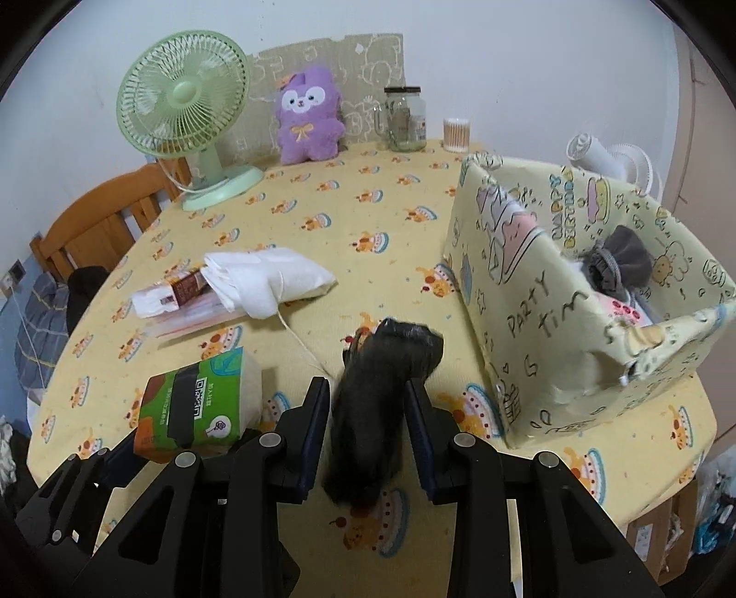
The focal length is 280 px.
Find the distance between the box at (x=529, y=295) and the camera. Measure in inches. 3.8in
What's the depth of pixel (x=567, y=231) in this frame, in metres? 0.183m
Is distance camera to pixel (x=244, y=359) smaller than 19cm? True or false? true
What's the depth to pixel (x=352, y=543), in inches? 4.1in
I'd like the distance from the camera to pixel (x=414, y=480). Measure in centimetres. 12.4cm
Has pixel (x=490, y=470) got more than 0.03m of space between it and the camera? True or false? true
